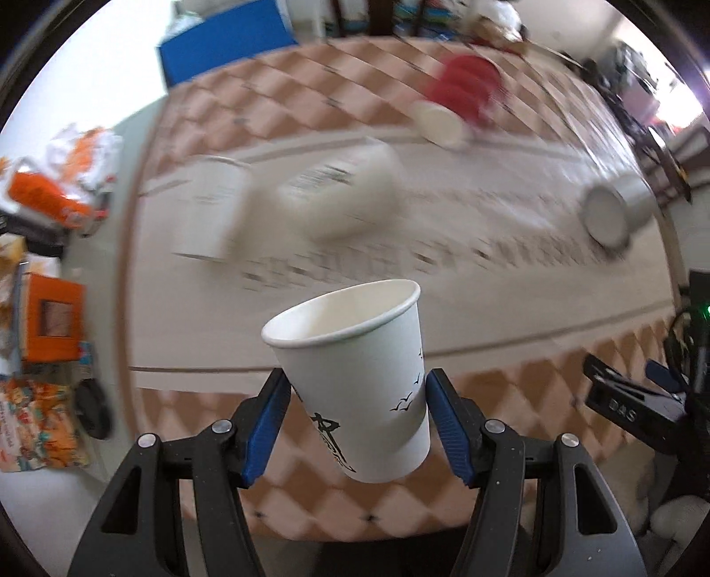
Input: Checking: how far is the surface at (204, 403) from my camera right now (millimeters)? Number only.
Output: 235
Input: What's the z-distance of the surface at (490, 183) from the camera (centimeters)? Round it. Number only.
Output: 25
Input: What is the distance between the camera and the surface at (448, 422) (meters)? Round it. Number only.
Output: 0.08
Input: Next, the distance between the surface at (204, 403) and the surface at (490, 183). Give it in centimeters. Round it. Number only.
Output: 38
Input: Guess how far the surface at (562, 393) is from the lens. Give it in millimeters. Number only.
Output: 223
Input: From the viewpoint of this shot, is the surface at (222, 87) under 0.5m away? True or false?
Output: true
